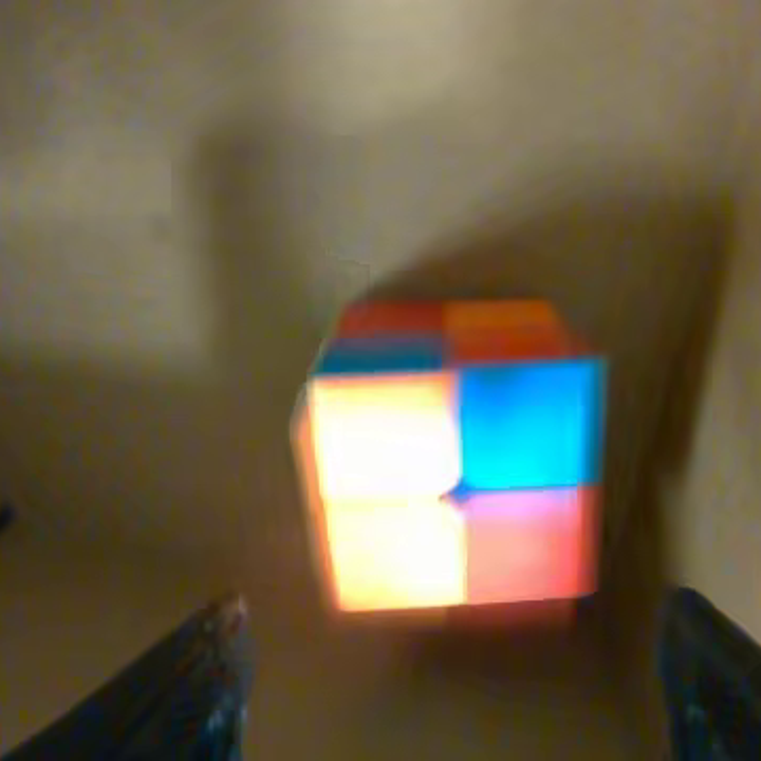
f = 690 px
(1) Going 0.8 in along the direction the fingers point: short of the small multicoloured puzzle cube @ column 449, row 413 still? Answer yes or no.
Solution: yes
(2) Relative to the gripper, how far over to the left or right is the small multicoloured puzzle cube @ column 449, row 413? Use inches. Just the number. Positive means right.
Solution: +0.1
